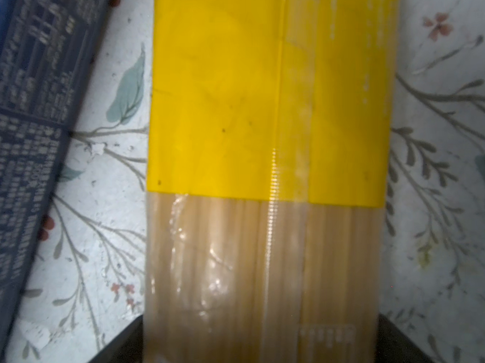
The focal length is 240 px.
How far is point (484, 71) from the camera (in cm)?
9.3
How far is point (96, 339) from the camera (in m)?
0.101
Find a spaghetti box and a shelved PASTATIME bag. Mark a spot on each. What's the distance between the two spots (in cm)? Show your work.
Spaghetti box: pixel (14, 30), depth ≈ 7.0 cm
Shelved PASTATIME bag: pixel (275, 52), depth ≈ 7.0 cm
Gap across the image ≈ 7.5 cm
Depth gap = 7.0 - 7.0 = 0.0 cm
Total distance = √(gap across the image² + depth gap²) = √(7.5² + 0.0²) = 7.5 cm
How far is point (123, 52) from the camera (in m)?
0.099
